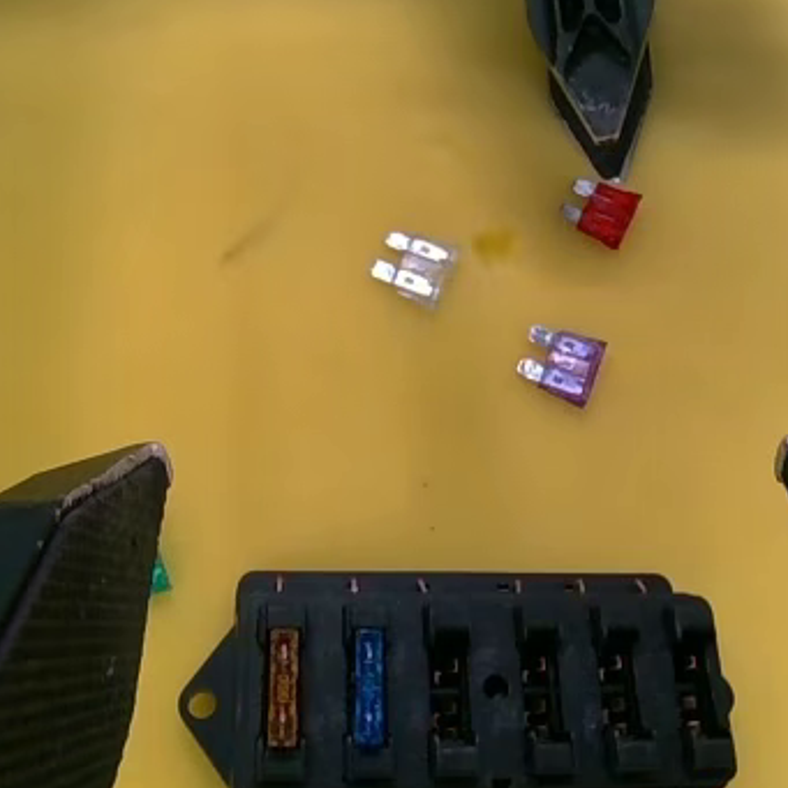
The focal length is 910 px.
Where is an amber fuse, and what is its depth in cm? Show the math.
Location: (280, 689)
Edge pixels: (283, 629), (283, 749)
Apparent size = 749 - 629 = 120 px
Real size ≈ 1.9 cm
Depth = focal length * real size / apparent size = 910 * 1.9 / 120 = 14.4 cm
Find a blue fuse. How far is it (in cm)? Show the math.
Location: (368, 689)
Edge pixels: (369, 627), (369, 749)
Apparent size = 749 - 627 = 122 px
Real size ≈ 2.0 cm
Depth = focal length * real size / apparent size = 910 * 2.0 / 122 = 14.9 cm
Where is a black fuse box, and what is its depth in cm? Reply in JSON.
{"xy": [470, 742], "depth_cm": 15.8}
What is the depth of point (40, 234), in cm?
20.8
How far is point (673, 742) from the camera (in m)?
0.162
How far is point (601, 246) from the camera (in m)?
0.237
